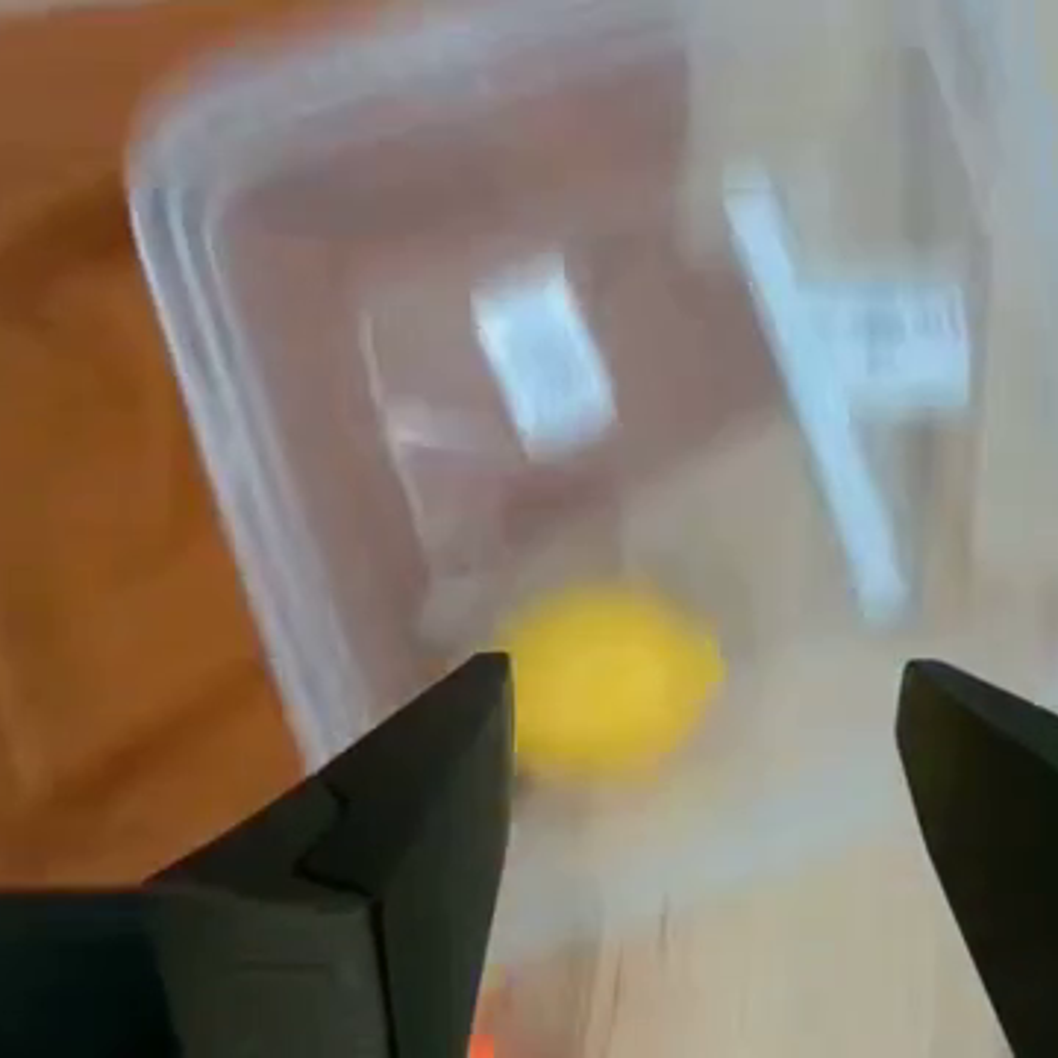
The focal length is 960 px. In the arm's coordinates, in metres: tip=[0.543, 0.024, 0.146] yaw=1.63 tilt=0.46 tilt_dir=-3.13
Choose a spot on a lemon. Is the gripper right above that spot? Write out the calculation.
Lemon: at (603, 683)
Where the gripper would land: (642, 670)
Error right in the picture ≈ -0.008 m
Error up in the picture ≈ -0.003 m
Picture right, in the arm's axes = (cos(yaw), sin(yaw)) = (cos(1.63), sin(1.63)) = (-0.059, 0.998)
Picture up, in the arm's axes = (-sin(yaw), cos(yaw)) = (-0.998, -0.059)
Move = error right × picture right + error up × picture up = -0.008 × (-0.059, 0.998) + (-0.003) × (-0.998, -0.059) = (0.003, -0.008) m
Target = tip + move = (0.543, 0.024) + (0.003, -0.008) = (0.546, 0.016) m
Length of the move = √(0.003² + (-0.008)²) = 0.009 m
Lined up (within 0.02 m)? 0.009 < 0.02, so yes
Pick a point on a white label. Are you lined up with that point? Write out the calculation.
White label: at (862, 324)
Where the gripper would land: (642, 670)
Error right in the picture ≈ 0.060 m
Error up in the picture ≈ 0.089 m
Picture right, in the arm's axes = (cos(yaw), sin(yaw)) = (cos(1.63), sin(1.63)) = (-0.059, 0.998)
Picture up, in the arm's axes = (-sin(yaw), cos(yaw)) = (-0.998, -0.059)
Move = error right × picture right + error up × picture up = 0.060 × (-0.059, 0.998) + 0.089 × (-0.998, -0.059) = (-0.092, 0.055) m
Target = tip + move = (0.543, 0.024) + (-0.092, 0.055) = (0.451, 0.079) m
Length of the move = √((-0.092)² + 0.055²) = 0.107 m
Lined up (within 0.02 m)? 0.107 ≥ 0.02, so no
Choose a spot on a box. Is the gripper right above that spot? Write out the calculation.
Box: at (656, 439)
Where the gripper would land: (642, 670)
Error right in the picture ≈ 0.006 m
Error up in the picture ≈ 0.058 m
Picture right, in the arm's axes = (cos(yaw), sin(yaw)) = (cos(1.63), sin(1.63)) = (-0.059, 0.998)
Picture up, in the arm's axes = (-sin(yaw), cos(yaw)) = (-0.998, -0.059)
Move = error right × picture right + error up × picture up = 0.006 × (-0.059, 0.998) + 0.058 × (-0.998, -0.059) = (-0.058, 0.003) m
Target = tip + move = (0.543, 0.024) + (-0.058, 0.003) = (0.485, 0.027) m
Length of the move = √((-0.058)² + 0.003²) = 0.058 m
Lined up (within 0.02 m)? 0.058 ≥ 0.02, so no
